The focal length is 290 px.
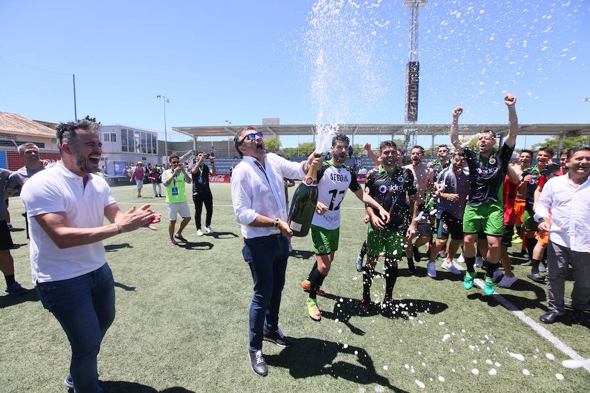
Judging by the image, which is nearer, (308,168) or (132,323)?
(308,168)

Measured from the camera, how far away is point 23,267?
550 cm

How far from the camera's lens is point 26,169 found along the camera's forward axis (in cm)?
479

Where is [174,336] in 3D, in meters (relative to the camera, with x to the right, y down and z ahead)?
(-1.39, 1.61, 3.33)

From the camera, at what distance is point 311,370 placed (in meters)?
2.79

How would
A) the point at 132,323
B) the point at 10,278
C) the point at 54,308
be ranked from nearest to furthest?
the point at 54,308 → the point at 132,323 → the point at 10,278

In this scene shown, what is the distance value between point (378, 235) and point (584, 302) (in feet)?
8.58

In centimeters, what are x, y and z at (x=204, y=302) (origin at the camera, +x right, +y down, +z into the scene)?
(-129, 153, 415)

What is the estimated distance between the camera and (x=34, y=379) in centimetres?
265

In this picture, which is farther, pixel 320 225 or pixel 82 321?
pixel 320 225

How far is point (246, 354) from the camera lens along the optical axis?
9.89ft

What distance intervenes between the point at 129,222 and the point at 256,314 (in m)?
1.41

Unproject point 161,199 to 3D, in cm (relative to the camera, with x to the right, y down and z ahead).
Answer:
(-764, 17, 1658)

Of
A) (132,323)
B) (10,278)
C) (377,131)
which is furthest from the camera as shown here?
(377,131)

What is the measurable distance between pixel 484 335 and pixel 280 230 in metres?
2.77

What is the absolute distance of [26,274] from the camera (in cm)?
513

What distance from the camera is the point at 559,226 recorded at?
357 cm

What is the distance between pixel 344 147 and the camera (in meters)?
3.72

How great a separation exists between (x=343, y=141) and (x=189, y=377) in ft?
10.0

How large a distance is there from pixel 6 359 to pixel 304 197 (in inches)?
135

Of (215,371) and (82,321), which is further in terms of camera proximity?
(215,371)

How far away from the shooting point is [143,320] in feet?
12.0

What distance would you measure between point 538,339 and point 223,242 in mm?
6179
